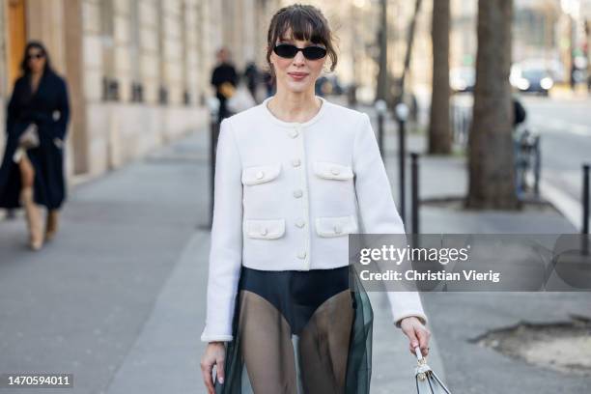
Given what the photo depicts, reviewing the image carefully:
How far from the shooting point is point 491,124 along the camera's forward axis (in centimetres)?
1353

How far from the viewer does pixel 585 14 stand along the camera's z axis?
7475cm

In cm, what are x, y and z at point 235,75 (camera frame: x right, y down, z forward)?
(-114, -229, 2250)

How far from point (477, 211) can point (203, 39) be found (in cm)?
1930

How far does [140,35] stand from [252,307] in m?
18.1

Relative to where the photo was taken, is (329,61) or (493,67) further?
(493,67)

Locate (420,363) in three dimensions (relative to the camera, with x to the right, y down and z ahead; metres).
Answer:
(0.33, 0.44, 3.18)

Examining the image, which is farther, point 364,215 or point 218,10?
point 218,10

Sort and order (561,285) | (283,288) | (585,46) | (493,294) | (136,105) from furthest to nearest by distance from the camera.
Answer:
(585,46), (136,105), (493,294), (561,285), (283,288)

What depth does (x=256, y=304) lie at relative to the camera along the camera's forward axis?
3375 mm

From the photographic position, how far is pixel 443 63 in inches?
877

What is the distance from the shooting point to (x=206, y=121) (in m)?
32.4

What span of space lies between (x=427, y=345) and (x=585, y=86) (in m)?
69.4

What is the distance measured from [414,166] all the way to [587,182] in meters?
1.52

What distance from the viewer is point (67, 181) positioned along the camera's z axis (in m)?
14.9

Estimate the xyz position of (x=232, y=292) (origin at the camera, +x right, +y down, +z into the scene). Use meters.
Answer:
(-0.18, 0.27, 3.40)

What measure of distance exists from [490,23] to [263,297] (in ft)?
34.9

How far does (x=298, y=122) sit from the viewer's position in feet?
11.2

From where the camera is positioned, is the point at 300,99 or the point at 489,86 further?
the point at 489,86

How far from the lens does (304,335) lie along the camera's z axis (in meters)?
3.37

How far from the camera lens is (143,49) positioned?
21406 mm

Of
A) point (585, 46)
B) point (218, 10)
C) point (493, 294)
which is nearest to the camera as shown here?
point (493, 294)

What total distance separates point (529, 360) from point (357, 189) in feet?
11.4
